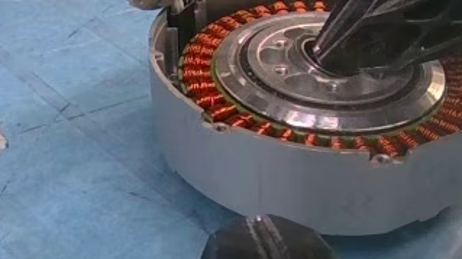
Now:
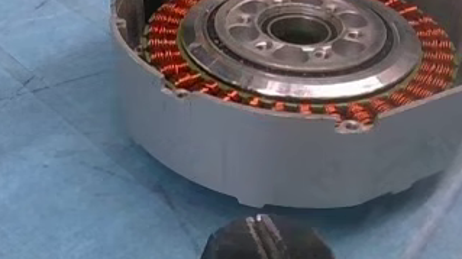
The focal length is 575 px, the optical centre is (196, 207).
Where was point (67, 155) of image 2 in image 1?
[104, 181]
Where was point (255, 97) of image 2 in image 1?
[288, 129]
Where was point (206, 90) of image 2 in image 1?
[241, 122]
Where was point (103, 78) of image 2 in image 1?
[136, 105]
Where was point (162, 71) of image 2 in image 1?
[199, 103]
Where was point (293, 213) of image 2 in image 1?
[323, 237]
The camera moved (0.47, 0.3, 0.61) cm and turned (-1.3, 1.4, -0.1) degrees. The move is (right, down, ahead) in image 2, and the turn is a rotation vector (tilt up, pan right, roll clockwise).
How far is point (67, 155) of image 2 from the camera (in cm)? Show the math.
Same point in image 1: (104, 181)
Lens distortion: small
Without the rotation = (104, 181) rotated by (1.3, -1.4, 0.1) degrees = (89, 168)
Disparity in x = 89 - 67 = 22 px
Pixels from centre = 89 - 196 = -107 px
Depth = (focal length * move right - pixels from centre * move ahead) / disparity = (575 * 0.47 - (-107) * 0.61) / 22 = (270.25 - (-65.27)) / 22 = 335.52 / 22 = 15.3 cm
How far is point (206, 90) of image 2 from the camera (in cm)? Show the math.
Same point in image 1: (241, 122)
Lens distortion: small
Without the rotation = (241, 122) rotated by (1.3, -1.4, 0.1) degrees = (227, 109)
Disparity in x = 227 - 206 = 21 px
Pixels from centre = 227 - 196 = 31 px
Depth = (focal length * move right - pixels from centre * move ahead) / disparity = (575 * 0.47 - 31 * 0.61) / 21 = (270.25 - 18.91) / 21 = 251.34 / 21 = 12.0 cm
